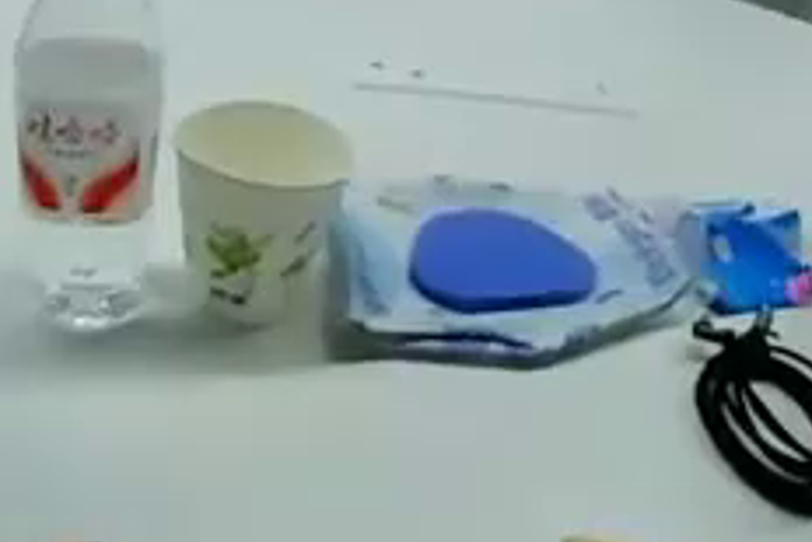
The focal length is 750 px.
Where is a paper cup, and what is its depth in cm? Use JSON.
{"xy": [260, 211], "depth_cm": 28.2}
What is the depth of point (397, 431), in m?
0.30
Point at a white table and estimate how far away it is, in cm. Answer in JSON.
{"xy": [344, 480], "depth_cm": 27.2}
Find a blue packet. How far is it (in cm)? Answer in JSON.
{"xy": [747, 253], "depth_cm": 45.9}
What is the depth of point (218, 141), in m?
0.30
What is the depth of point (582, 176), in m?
0.51
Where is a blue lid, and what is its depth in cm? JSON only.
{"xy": [502, 264], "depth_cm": 38.3}
